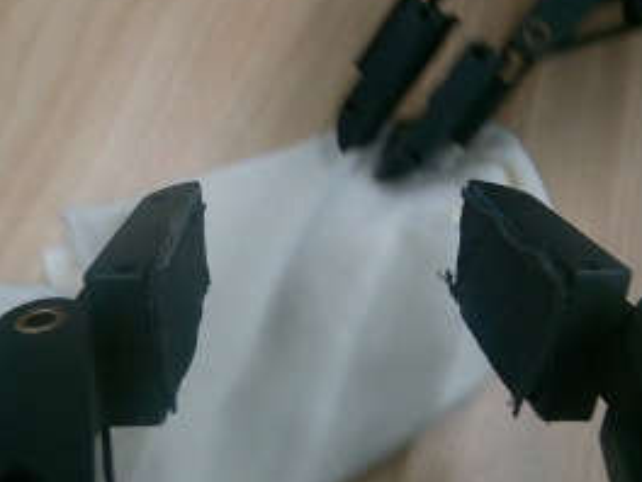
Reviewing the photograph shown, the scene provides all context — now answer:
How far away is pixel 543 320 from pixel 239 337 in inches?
3.14

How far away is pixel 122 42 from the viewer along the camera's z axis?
174mm

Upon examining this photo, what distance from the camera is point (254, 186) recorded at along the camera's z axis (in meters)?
0.151

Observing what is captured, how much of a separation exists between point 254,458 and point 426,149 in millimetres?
84

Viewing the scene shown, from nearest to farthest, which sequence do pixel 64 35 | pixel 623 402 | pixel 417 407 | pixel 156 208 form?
pixel 623 402, pixel 156 208, pixel 417 407, pixel 64 35

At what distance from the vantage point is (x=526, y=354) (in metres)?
0.075

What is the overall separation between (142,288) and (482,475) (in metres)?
0.091

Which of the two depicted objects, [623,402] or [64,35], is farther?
[64,35]

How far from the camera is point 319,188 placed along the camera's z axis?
0.151 meters

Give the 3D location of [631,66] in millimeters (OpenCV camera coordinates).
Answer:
(102, -57, 176)

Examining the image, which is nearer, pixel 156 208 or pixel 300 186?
pixel 156 208

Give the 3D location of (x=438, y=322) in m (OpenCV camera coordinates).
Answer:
(0.030, 0.021, 0.135)

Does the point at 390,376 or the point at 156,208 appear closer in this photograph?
the point at 156,208

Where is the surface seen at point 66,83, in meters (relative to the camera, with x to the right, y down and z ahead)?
(-0.082, -0.050, 0.165)

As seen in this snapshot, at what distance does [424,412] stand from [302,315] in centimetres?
3.7

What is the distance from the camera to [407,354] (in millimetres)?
131

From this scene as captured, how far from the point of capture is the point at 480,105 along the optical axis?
0.413ft

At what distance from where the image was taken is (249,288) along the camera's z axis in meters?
0.137

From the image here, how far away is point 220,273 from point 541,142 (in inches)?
4.06

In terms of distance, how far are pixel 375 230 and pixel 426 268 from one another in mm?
17

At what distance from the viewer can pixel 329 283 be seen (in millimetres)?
138

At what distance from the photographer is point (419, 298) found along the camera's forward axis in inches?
5.36

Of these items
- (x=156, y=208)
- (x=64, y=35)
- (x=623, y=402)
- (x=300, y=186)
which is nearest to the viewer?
(x=623, y=402)
